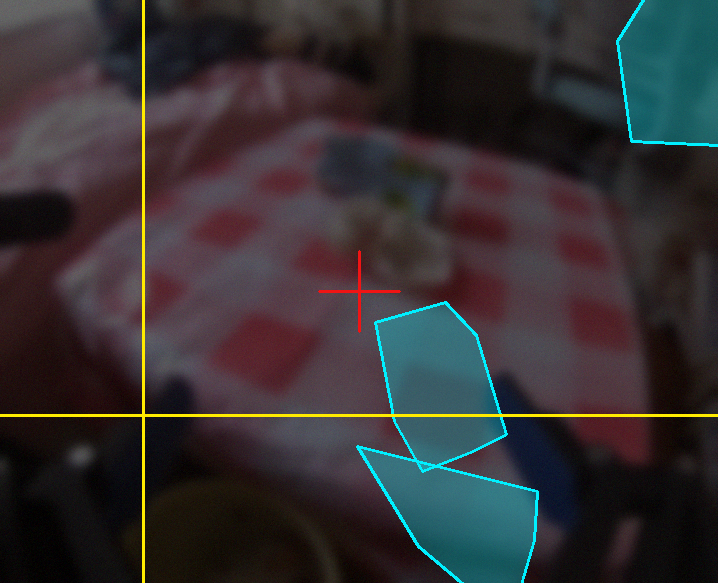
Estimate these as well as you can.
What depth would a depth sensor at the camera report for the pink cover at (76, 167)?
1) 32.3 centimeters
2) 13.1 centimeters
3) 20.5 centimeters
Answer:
1
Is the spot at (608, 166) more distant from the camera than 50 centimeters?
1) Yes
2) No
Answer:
1
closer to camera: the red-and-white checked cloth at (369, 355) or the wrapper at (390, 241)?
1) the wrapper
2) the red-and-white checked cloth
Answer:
2
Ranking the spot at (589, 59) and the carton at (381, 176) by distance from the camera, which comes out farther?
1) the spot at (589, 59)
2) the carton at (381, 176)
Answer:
1
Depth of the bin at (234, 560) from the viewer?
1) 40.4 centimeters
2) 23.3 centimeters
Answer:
1
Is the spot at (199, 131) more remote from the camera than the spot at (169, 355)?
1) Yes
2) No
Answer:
1
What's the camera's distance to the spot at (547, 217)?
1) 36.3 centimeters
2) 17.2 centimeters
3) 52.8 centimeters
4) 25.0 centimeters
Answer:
1
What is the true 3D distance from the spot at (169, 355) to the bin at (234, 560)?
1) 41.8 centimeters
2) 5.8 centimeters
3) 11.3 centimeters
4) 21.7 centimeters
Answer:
1
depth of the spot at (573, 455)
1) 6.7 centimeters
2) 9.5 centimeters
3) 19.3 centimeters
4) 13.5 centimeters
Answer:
1
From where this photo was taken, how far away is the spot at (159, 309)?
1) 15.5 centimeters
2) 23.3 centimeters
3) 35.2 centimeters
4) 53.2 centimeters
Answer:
2
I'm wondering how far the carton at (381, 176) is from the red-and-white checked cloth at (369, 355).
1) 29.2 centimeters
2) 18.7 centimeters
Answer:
2
